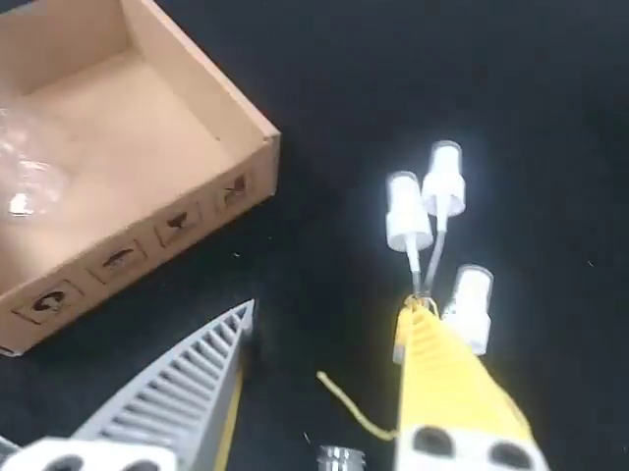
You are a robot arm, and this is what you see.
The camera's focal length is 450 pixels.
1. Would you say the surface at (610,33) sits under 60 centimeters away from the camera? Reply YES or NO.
YES
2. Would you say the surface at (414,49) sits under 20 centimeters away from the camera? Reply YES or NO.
NO
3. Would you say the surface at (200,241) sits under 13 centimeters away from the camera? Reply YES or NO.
NO
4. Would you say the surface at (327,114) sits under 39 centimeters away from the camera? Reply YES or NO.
YES
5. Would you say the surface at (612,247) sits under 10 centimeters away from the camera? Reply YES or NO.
NO
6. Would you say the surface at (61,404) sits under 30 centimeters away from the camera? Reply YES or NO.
YES
